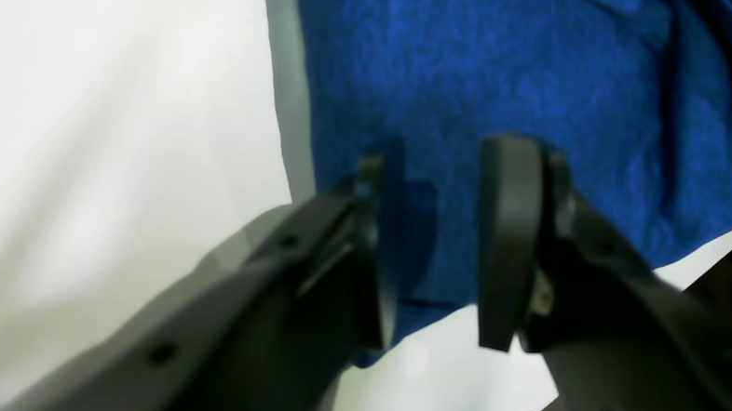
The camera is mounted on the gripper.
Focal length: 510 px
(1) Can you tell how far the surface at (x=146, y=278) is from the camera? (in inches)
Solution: Approx. 5.4 inches.
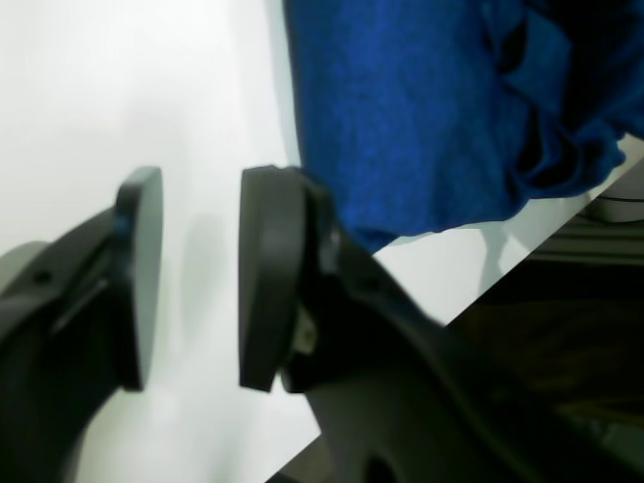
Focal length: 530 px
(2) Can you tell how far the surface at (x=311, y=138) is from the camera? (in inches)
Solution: Approx. 8.0 inches.
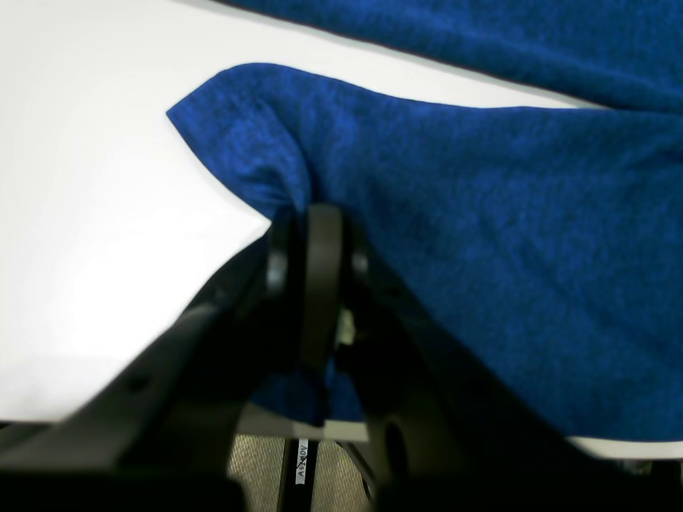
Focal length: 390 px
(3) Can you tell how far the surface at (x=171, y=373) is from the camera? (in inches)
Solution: Approx. 2.4 inches.
